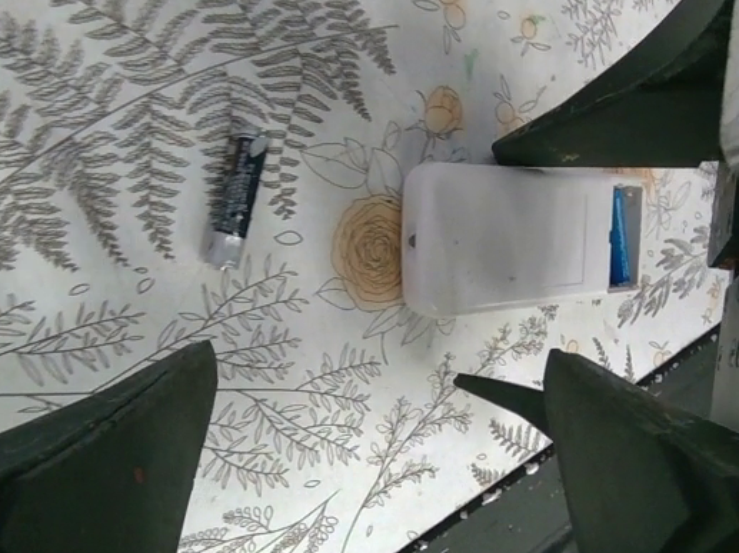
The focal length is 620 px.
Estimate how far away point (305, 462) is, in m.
0.21
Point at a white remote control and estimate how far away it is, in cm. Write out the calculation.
Location: (519, 233)
Edges: (522, 169), (522, 306)
Apparent size = 306 − 169 = 137 px
Actual size ≈ 5.2 cm
Depth = focal length × actual size / apparent size = 620 × 5.2 / 137 = 23.5 cm
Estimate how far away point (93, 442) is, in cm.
8.8
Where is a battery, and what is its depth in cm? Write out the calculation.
Location: (237, 197)
Edges: (218, 267), (252, 131)
Apparent size = √((252 − 218)² + (267 − 131)²) = 140 px
Actual size ≈ 4.0 cm
Depth = focal length × actual size / apparent size = 620 × 4.0 / 140 = 17.7 cm
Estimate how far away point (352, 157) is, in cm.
20.7
